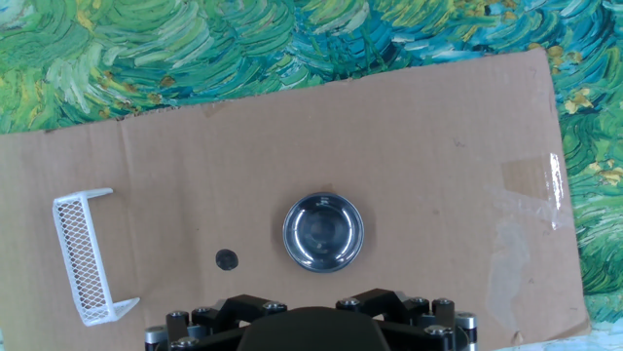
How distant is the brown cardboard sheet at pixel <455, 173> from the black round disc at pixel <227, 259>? approx. 245 mm
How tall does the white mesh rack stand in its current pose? approx. 77 mm
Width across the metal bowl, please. approx. 78 mm
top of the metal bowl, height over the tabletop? approx. 21 mm
